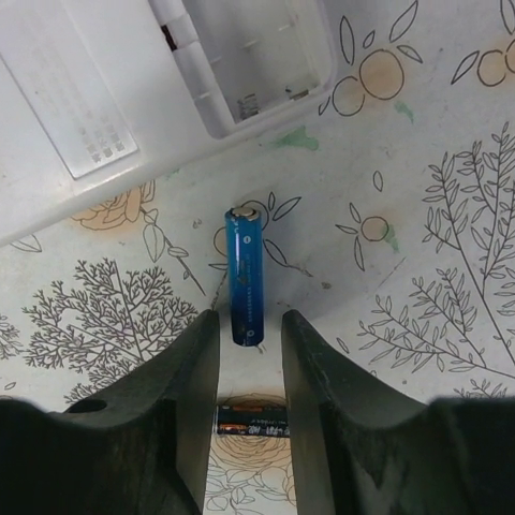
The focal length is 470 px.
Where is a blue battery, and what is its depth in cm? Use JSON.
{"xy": [243, 217], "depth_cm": 13.2}
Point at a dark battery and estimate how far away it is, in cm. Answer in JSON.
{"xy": [246, 421], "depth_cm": 16.0}
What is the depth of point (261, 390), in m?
0.16
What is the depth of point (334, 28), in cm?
11.5
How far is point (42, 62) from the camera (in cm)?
10.0
